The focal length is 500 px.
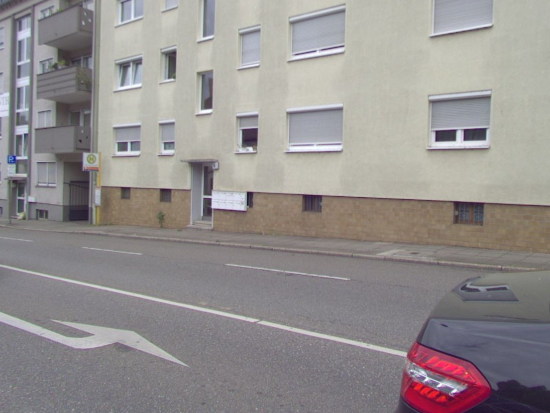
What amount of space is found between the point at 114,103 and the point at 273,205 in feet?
34.7

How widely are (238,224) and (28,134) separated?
17.7 metres

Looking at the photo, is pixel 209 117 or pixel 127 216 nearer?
pixel 209 117

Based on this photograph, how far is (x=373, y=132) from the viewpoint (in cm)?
1401

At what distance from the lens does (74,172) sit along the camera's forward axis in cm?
2655

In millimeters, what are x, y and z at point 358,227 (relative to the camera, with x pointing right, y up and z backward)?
(2455, -603, -14441)

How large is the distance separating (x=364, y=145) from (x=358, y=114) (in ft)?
2.99

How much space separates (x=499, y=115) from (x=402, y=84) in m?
2.74

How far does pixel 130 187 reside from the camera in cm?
2191

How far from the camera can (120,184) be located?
22.4m

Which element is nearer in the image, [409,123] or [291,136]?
[409,123]

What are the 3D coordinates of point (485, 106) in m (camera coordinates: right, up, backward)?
(5.24, 2.41, -12.11)

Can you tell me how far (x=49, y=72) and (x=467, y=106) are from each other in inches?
823

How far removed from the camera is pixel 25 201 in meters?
29.7

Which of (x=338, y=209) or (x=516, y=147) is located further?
(x=338, y=209)

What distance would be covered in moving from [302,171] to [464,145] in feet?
16.8

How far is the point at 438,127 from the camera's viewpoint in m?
12.9

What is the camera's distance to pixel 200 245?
15.6 m

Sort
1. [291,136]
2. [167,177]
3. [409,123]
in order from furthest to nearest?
[167,177]
[291,136]
[409,123]

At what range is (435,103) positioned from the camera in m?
12.9

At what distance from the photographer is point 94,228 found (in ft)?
73.8

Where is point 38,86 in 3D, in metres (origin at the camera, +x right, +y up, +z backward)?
(-12.17, 6.01, -25.73)

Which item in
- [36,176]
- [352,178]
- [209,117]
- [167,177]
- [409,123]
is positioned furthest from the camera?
[36,176]
